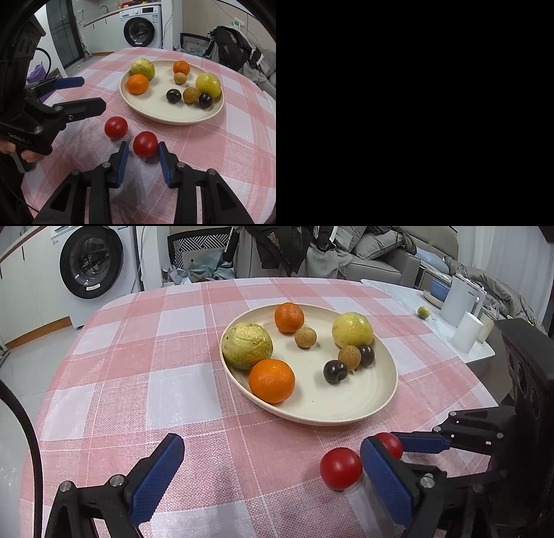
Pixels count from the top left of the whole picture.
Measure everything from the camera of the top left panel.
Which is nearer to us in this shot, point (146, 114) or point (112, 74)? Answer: point (146, 114)
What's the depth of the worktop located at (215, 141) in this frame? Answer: 4.9 in
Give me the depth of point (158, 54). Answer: 13.3 in
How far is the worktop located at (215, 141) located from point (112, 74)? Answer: 11.0 in
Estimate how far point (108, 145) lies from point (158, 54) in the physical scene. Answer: 14.1 in
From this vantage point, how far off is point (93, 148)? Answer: 5.2 in
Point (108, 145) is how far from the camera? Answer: 5.3 in
